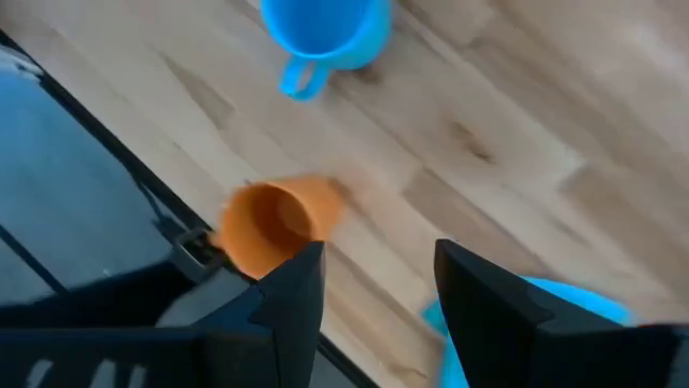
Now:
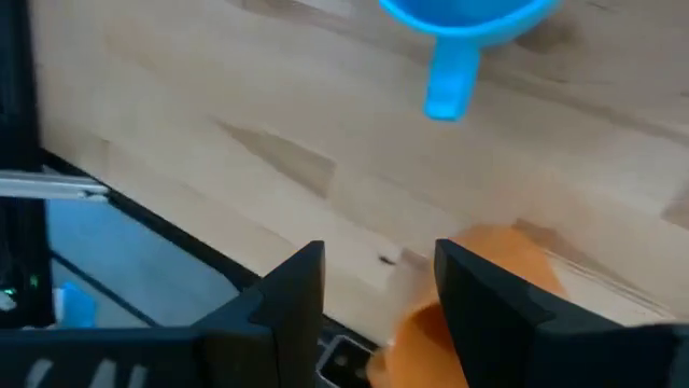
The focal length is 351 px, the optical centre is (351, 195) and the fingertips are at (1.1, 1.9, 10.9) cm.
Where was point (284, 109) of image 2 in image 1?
[212, 62]
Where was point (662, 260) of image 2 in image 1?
[394, 217]
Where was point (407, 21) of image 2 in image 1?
[279, 40]
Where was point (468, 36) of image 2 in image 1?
[310, 59]
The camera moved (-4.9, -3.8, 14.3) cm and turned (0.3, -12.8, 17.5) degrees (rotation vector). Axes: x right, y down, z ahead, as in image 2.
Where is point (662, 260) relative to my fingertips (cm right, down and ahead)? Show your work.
Match in image 1: (394, 217)
Lens distortion: small
Without the rotation = (394, 217) rotated by (-0.3, 12.8, -17.5) degrees = (481, 193)
Parallax in x = 481 - 662 = -181 px
Pixels from centre = 481 - 351 = 130 px
Depth = (focal length * move right - pixels from centre * move ahead) / parallax = (351 * (-4.9) - 130 * 14.3) / (-181) = (-1719.9 - 1859) / (-181) = -3578.9 / (-181) = 19.8 cm
Right of the camera: about 17.8 cm
Down from the camera: about 3.7 cm
Offset = (right, down, depth) - fingertips = (17.8, 3.7, 19.8) - (1.1, 1.9, 10.9) = (16.7, 1.8, 8.9) cm
Between the fingers? no
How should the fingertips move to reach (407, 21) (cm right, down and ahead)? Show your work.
Match in image 1: (279, 40)
Lens distortion: small
Without the rotation = (279, 40) rotated by (-0.3, 12.8, -17.5) degrees = (316, 63)
Parallax in x = 316 - 407 = -91 px
Pixels from centre = 316 - 351 = -35 px
Depth = (focal length * move right - pixels from centre * move ahead) / parallax = (351 * (-4.9) - (-35) * 14.3) / (-91) = (-1719.9 - (-500.5)) / (-91) = -1219.4 / (-91) = 13.4 cm
Right of the camera = (x - centre x) * depth / focal length = (407 - 351) * 13.4 / 351 = 2.1 cm
Down from the camera = (y - centre y) * depth / focal length = (21 - 195) * 13.4 / 351 = -6.6 cm
Offset = (right, down, depth) - fingertips = (2.1, -6.6, 13.4) - (1.1, 1.9, 10.9) = (1.0, -8.5, 2.5) cm
Between the fingers? no
